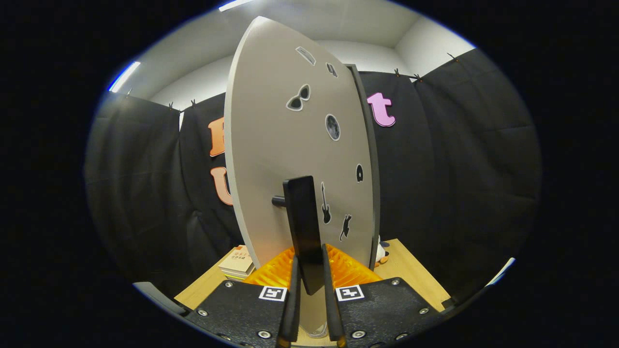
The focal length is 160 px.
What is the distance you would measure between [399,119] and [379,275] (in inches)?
37.70

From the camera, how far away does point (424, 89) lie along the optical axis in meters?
0.712

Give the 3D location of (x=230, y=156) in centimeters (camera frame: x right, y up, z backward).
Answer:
(-5.7, 1.9, -9.7)

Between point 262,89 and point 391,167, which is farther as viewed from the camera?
point 391,167

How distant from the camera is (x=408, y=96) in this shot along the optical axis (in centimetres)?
76.7

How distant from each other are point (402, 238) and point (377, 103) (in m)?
0.992

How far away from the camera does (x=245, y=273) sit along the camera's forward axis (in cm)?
48.8

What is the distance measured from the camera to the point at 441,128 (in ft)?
2.334

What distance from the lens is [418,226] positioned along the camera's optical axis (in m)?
0.826

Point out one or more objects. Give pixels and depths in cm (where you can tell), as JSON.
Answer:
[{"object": "black bar handle", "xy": [302, 213]}, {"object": "wooden tabletop", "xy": [411, 273], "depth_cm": 42.1}, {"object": "shoe cabinet door", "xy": [270, 145], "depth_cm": 12.0}]

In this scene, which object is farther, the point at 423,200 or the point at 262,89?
the point at 423,200

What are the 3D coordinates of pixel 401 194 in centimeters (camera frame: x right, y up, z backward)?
(51.6, -9.6, -83.4)

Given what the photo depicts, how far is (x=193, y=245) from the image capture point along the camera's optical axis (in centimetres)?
73.1

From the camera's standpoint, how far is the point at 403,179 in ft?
2.713

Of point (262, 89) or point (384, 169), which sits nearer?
point (262, 89)

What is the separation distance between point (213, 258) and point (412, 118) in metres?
1.693

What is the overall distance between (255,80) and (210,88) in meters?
1.302

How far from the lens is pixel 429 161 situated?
787 millimetres
